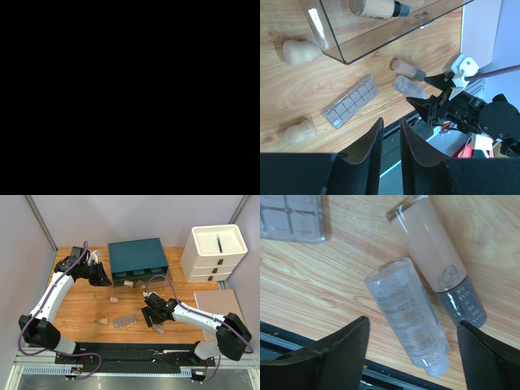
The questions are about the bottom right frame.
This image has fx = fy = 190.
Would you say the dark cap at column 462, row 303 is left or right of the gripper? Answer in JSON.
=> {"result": "right"}
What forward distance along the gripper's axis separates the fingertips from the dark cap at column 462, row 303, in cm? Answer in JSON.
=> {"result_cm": 1.5}
